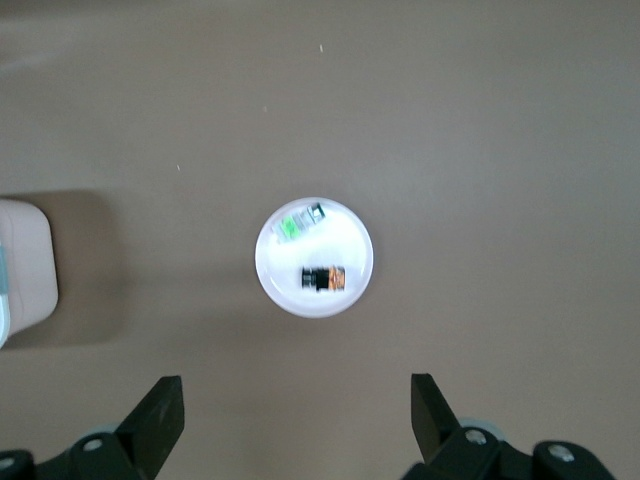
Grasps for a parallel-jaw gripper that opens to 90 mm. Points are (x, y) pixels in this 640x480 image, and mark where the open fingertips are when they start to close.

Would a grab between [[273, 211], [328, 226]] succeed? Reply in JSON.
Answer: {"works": false, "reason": "off_balance"}

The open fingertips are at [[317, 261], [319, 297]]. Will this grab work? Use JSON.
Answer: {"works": true}

